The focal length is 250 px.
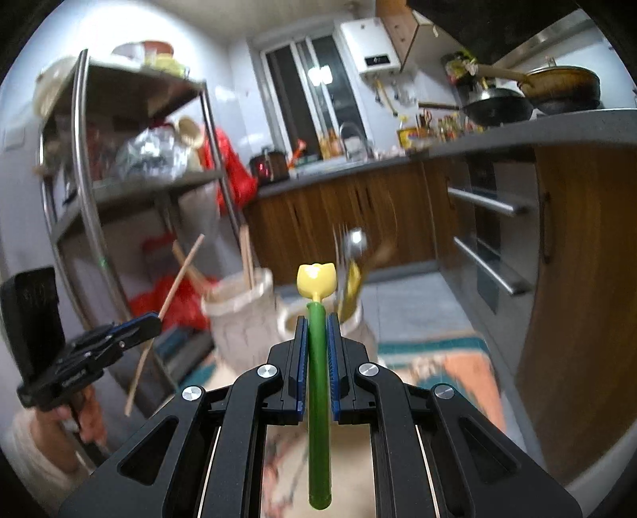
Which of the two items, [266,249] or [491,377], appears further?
[266,249]

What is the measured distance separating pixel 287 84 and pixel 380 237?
1.68 metres

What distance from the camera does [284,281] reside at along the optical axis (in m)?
1.74

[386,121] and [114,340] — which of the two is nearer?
[114,340]

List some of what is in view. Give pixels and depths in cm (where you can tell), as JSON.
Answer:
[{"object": "utensil holder", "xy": [350, 323], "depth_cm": 19.6}, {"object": "patterned mat", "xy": [445, 366], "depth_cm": 24.3}, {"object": "chopstick holder", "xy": [238, 314], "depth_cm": 21.2}, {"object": "metal shelf rack", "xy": [99, 191]}]

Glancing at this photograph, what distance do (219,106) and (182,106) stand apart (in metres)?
0.88

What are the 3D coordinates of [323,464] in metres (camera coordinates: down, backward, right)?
(0.083, -0.076, 0.002)

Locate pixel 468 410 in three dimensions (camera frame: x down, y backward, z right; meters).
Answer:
(0.044, -0.054, 0.045)

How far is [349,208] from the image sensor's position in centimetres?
146.5

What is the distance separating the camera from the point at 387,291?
1483mm

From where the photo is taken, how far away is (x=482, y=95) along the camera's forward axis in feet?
2.07

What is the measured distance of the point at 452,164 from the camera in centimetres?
81.2

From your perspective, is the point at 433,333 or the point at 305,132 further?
the point at 305,132

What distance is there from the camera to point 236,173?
131.8 cm

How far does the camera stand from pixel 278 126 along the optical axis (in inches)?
78.00

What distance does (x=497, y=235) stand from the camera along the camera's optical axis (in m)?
0.58

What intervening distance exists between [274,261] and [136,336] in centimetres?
155.5

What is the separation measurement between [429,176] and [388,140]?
0.71 metres
